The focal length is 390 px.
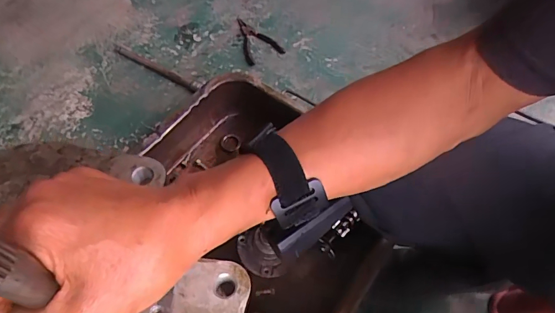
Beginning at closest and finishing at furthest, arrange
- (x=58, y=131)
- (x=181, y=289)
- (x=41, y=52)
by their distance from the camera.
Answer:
(x=181, y=289) → (x=58, y=131) → (x=41, y=52)

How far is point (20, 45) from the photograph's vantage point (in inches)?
35.75

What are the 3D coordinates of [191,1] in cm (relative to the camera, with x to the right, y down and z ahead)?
(-21.3, -38.4, 98.0)

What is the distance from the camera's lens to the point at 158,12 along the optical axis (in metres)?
0.98

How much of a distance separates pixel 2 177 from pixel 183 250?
0.15m

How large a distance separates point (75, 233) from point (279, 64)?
777 mm

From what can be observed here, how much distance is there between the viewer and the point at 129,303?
200 millimetres

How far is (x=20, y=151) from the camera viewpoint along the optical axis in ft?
0.93

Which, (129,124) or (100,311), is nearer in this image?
(100,311)

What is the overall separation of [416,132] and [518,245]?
17.8 centimetres

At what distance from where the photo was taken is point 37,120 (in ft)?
2.68

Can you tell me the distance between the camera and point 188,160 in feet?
2.52

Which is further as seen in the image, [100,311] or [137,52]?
[137,52]

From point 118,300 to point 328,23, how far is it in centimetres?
92.4

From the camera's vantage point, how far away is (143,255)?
0.20 meters

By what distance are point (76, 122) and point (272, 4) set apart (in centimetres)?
54.2

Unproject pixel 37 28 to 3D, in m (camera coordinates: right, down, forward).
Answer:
(-0.547, -0.291, 0.897)

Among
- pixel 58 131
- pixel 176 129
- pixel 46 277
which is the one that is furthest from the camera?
pixel 58 131

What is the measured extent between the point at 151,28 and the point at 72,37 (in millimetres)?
177

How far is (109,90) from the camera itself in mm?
844

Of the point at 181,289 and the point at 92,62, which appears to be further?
the point at 92,62

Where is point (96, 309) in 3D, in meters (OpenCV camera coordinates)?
(-0.088, 0.075, 0.192)

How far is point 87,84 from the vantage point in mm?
866
